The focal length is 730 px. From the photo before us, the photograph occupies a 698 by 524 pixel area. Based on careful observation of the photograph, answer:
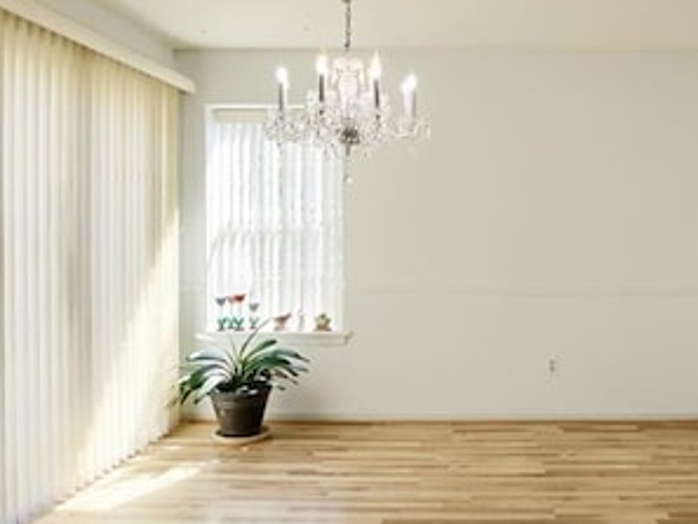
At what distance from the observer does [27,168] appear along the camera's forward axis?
378cm

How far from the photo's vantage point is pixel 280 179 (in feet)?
17.8

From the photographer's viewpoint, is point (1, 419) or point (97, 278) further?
point (97, 278)

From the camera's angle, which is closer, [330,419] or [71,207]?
[71,207]

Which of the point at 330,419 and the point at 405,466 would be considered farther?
the point at 330,419

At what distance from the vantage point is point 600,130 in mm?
4932

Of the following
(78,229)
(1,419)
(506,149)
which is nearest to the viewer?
(1,419)

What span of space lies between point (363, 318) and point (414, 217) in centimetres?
81

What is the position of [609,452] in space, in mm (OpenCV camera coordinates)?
(1610, 1175, 4321)

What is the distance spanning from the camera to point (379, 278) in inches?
208

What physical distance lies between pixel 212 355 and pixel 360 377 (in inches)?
39.9

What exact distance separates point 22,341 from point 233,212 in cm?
200

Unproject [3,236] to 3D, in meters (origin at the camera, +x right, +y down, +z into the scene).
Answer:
(-1.50, -0.13, 3.62)

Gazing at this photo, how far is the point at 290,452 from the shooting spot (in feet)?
15.5

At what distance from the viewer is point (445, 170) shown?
203 inches

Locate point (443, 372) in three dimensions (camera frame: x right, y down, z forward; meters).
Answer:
(0.70, 0.79, 5.25)

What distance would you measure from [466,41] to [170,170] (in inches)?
87.4

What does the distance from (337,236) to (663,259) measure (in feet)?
7.73

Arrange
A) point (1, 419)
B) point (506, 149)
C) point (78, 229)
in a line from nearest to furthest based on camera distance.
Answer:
point (1, 419) → point (78, 229) → point (506, 149)

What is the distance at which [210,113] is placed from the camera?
5.49 meters

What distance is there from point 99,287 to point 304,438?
5.23 feet

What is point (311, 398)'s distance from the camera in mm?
5397

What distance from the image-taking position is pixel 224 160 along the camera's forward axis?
5497 millimetres
